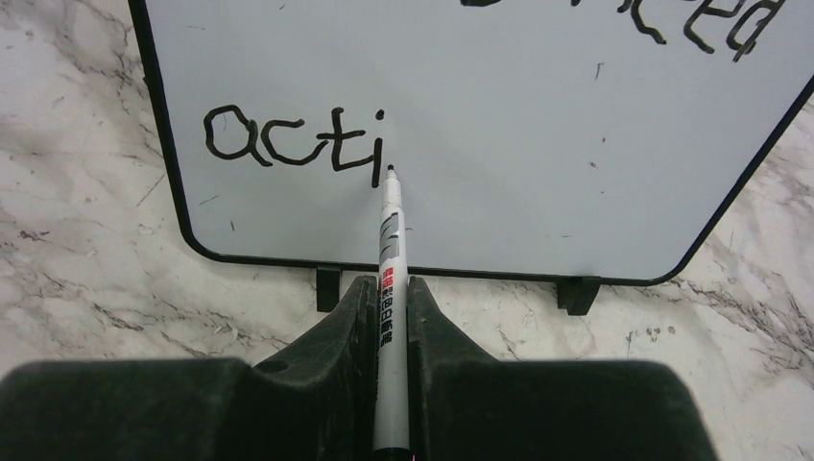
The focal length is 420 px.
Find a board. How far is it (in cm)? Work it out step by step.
Location: (575, 120)
Opposite edges: (161, 142), (774, 142)
Apparent size = 774 − 161 = 613 px
Actual size ≈ 30.1 cm
Distance = focal length × actual size ÷ apparent size = 420 × 30.1 ÷ 613 = 20.6 cm
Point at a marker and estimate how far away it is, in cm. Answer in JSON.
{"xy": [391, 420], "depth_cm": 9.9}
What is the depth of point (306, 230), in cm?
22.6
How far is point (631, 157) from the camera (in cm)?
21.2
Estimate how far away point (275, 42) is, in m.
0.17
